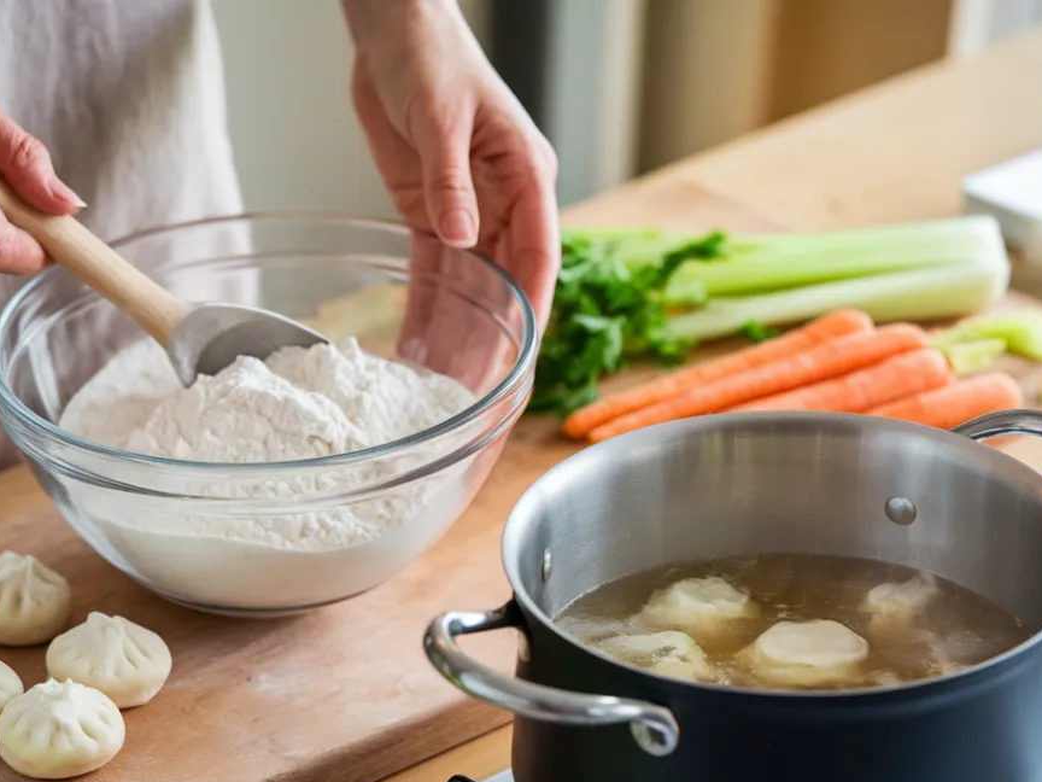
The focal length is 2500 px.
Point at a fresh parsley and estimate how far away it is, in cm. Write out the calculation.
Position in the image: (608, 317)
Opposite edges: (530, 407), (710, 232)
Apparent span = √((710 - 530)² + (407 - 232)²) = 251 px
Actual span ≈ 13.6 cm
Depth = focal length · actual span / apparent span = 2500 · 13.6 / 251 = 135.5 cm
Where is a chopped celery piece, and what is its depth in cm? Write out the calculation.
Position in the image: (855, 292)
Opposite edges: (667, 325), (1008, 275)
Apparent span = √((1008 - 667)² + (325 - 275)²) = 345 px
Actual span ≈ 19.3 cm
Depth = focal length · actual span / apparent span = 2500 · 19.3 / 345 = 139.9 cm
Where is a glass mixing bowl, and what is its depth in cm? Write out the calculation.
Position in the image: (269, 501)
Opposite edges: (22, 454), (530, 367)
Apparent span = √((530 - 22)² + (454 - 367)²) = 515 px
Actual span ≈ 23.4 cm
Depth = focal length · actual span / apparent span = 2500 · 23.4 / 515 = 113.6 cm
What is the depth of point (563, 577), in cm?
96.2
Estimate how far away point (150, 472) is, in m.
1.077
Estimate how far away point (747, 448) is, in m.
0.971
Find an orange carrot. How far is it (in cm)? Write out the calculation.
Position in the image: (774, 378)
Opposite edges: (589, 436), (922, 332)
Apparent span = √((922 - 589)² + (436 - 332)²) = 349 px
Actual span ≈ 18.5 cm
Depth = focal length · actual span / apparent span = 2500 · 18.5 / 349 = 132.5 cm
